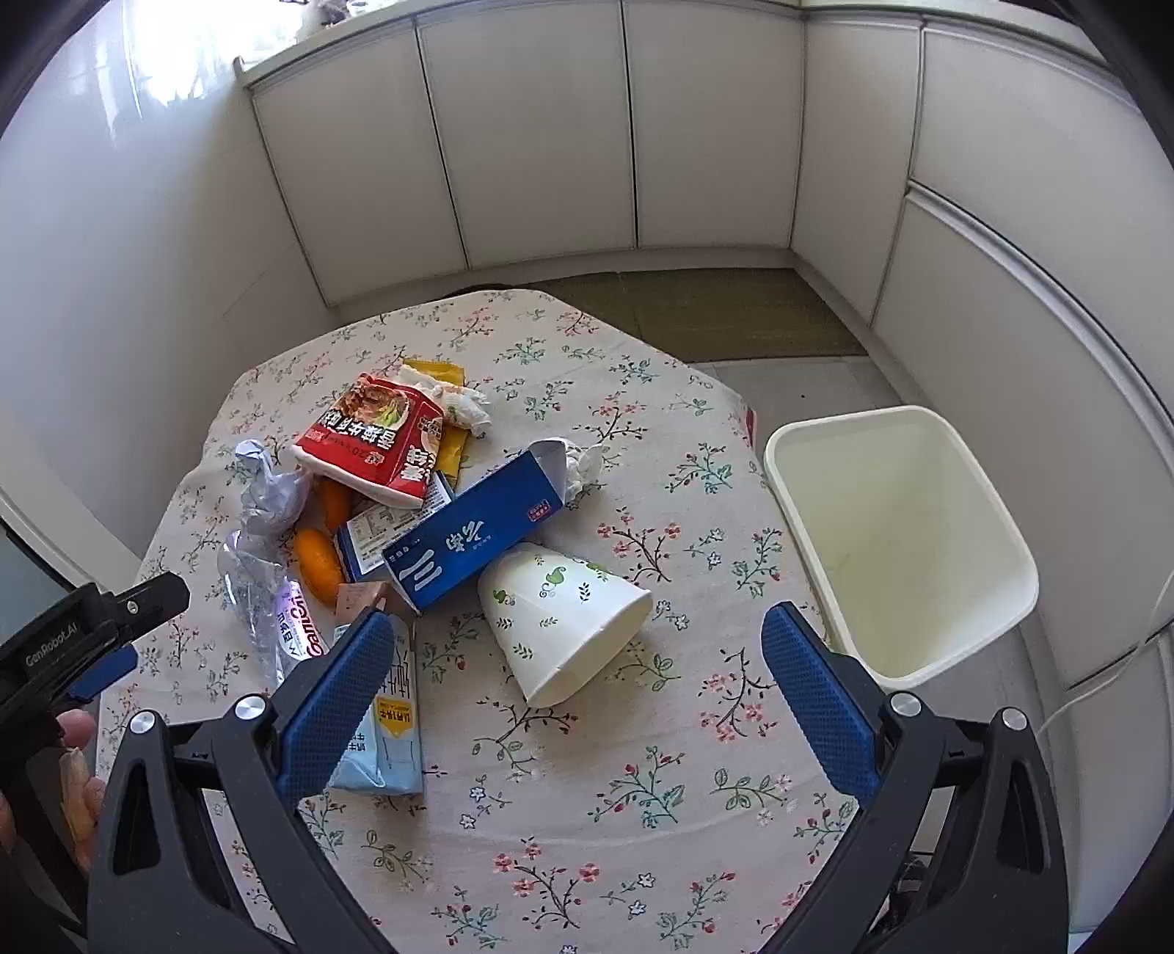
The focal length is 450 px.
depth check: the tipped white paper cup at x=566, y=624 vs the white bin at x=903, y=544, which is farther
The white bin.
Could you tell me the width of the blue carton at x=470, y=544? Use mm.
39 millimetres.
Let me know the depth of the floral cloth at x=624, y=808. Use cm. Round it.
19 centimetres.
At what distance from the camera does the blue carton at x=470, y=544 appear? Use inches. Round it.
9 inches.
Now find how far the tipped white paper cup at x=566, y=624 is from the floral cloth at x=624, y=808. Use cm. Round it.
11 centimetres.
